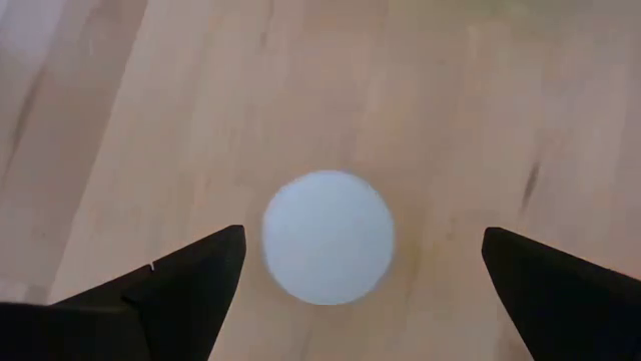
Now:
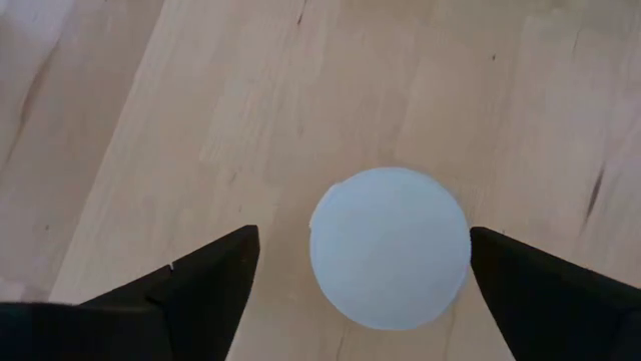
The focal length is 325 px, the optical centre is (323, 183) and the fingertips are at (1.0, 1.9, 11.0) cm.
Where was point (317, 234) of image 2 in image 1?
[269, 231]
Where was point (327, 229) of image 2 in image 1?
[274, 226]
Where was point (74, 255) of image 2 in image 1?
[69, 257]
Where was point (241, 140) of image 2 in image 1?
[215, 148]
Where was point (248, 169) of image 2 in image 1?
[221, 175]
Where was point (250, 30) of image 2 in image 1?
[222, 43]
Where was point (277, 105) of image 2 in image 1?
[246, 114]
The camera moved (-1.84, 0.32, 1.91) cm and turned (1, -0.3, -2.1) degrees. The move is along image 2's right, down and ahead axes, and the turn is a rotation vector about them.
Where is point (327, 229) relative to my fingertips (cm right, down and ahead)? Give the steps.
Same point in image 1: (274, 226)
Lens distortion: small
Without the rotation = (274, 226) rotated by (-1, 0.3, 2.1) degrees = (274, 230)
Parallax in x = 274 - 327 = -53 px
Pixels from centre = 274 - 323 = -49 px
Depth = (focal length * move right - pixels from centre * move ahead) / parallax = (325 * (-1.84) - (-49) * 1.91) / (-53) = (-598 - (-93.59)) / (-53) = -504.41 / (-53) = 9.5 cm
Right of the camera = (x - centre x) * depth / focal length = (327 - 323) * 9.5 / 325 = 0.1 cm
Down from the camera = (y - centre y) * depth / focal length = (229 - 183) * 9.5 / 325 = 1.3 cm
Offset = (right, down, depth) - fingertips = (0.1, 1.3, 9.5) - (1.0, 1.9, 11.0) = (-0.9, -0.6, -1.5) cm
If I closed now, would that point be between the fingertips? maybe
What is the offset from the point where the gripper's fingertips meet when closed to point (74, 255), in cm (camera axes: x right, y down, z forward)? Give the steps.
Same point in image 1: (69, 257)
Lens distortion: small
Without the rotation = (69, 257) rotated by (-1, 0.3, 2.1) degrees = (68, 253)
Parallax in x = 68 - 74 = -6 px, too small to triangulate
Depth by eye ≈ 15.6 cm
Right of the camera ≈ -12.1 cm
Down from the camera ≈ 3.5 cm
Offset = (right, down, depth) - fingertips = (-12.1, 3.5, 15.6) - (1.0, 1.9, 11.0) = (-13.1, 1.6, 4.6) cm
If I closed now, would that point be between the fingertips? no
